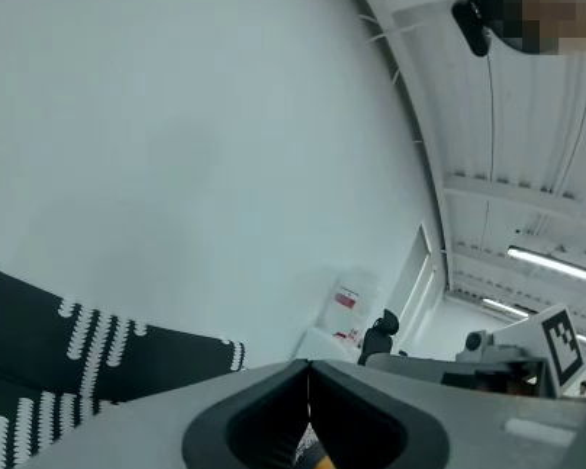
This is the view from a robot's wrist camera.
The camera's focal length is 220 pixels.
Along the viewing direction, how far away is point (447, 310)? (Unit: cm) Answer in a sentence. The camera is separated from point (447, 310) by 542.2 centimetres.
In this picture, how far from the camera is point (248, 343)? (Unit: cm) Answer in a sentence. The estimated depth of point (248, 343) from the camera is 105.7 centimetres.
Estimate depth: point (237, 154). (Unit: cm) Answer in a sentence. In camera coordinates, point (237, 154) has a depth of 85.2 centimetres.
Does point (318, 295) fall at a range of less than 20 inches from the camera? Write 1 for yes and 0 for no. 0
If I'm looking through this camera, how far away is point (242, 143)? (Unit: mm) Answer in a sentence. Point (242, 143) has a depth from the camera of 857 millimetres.
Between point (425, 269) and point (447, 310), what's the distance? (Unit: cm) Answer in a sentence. distance from point (425, 269) to point (447, 310) is roughly 306.5 centimetres
